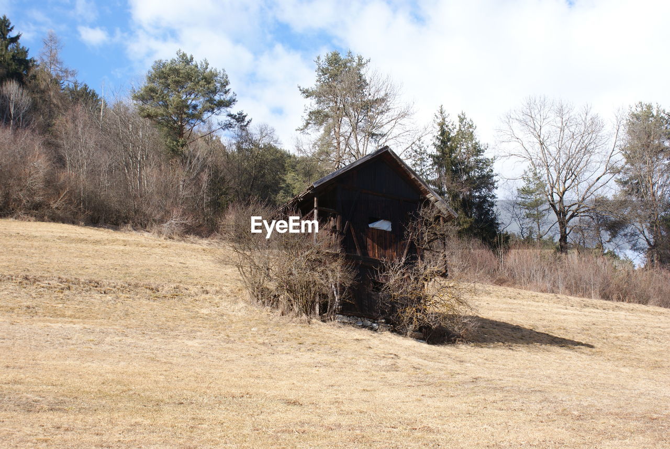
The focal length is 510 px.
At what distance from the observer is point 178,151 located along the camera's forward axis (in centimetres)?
4622

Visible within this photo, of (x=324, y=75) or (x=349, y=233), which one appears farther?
(x=324, y=75)

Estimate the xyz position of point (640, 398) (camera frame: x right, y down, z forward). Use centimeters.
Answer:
(840, 477, 1393)

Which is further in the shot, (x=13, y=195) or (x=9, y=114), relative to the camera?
(x=9, y=114)

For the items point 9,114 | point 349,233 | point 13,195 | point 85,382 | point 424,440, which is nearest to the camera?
point 424,440

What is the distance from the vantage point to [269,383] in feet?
38.6

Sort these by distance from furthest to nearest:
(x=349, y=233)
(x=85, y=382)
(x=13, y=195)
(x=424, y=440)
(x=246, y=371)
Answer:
(x=13, y=195)
(x=349, y=233)
(x=246, y=371)
(x=85, y=382)
(x=424, y=440)

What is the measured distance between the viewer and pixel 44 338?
530 inches

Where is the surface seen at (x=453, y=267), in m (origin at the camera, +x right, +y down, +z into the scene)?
(5.05, 1.84, 21.72)

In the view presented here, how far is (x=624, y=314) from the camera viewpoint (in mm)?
32469

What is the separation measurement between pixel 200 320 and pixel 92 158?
31.3 m

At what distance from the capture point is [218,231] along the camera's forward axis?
130ft

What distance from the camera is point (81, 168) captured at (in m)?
42.6

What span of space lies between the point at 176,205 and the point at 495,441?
118 ft

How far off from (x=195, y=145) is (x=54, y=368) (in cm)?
3995

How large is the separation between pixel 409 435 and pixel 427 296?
1178 centimetres

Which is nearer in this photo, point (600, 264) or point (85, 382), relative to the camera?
point (85, 382)

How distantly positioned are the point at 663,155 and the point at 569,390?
145 feet

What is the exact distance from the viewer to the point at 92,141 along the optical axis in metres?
44.8

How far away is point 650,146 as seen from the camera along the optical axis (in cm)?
4788

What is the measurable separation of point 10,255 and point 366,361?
58.0 feet

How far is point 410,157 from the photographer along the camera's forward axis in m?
46.2

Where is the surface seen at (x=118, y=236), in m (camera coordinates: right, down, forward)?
(-14.39, 0.76, 33.66)
